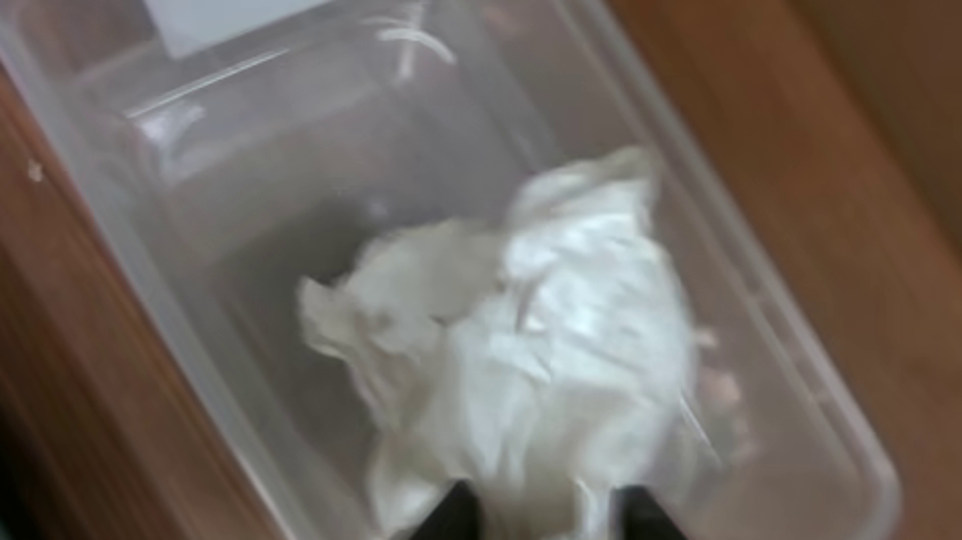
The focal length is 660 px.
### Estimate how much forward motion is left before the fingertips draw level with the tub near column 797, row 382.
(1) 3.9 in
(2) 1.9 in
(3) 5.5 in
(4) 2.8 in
(3) 5.5 in

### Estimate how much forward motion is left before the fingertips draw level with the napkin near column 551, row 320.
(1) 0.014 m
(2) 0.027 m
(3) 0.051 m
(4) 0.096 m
(2) 0.027 m

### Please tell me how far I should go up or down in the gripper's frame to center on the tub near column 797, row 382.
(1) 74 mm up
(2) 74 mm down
(2) 74 mm down

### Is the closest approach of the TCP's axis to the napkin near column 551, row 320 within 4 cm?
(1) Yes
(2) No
(1) Yes

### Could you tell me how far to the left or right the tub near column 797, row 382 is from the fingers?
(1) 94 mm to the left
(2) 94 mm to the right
(2) 94 mm to the right

